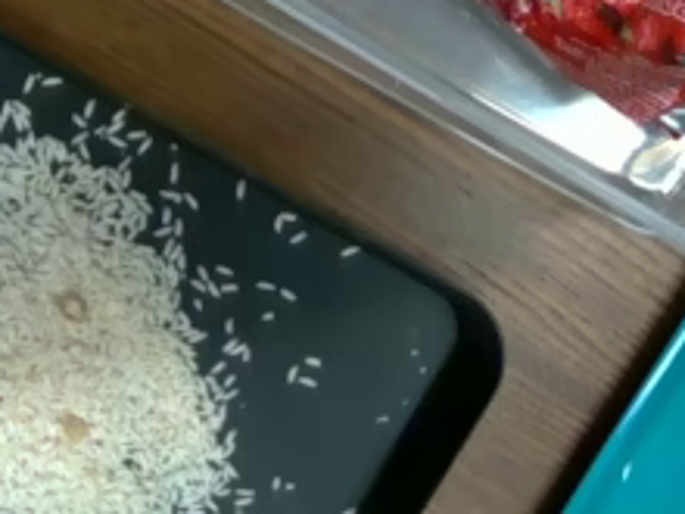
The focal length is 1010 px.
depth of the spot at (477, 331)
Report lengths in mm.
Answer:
363
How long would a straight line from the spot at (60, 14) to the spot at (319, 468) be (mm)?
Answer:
184
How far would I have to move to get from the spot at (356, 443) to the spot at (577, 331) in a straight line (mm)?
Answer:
90
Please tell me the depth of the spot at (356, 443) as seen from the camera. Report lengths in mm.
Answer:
371
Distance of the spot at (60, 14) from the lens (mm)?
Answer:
347
